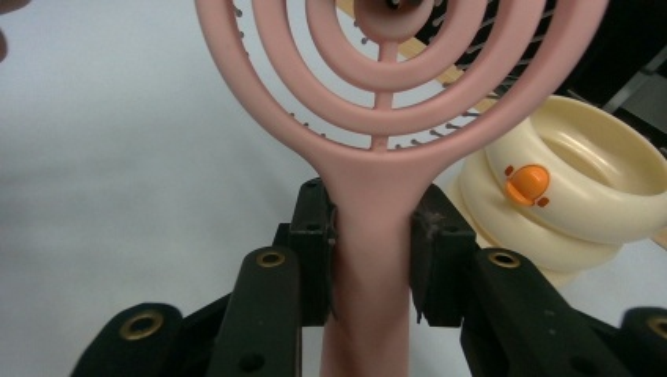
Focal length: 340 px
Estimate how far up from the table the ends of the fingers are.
10.6 centimetres
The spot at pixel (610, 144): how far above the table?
8.7 centimetres
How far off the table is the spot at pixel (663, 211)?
9.2 centimetres
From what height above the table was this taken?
19.3 centimetres
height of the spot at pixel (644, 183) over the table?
8.7 centimetres
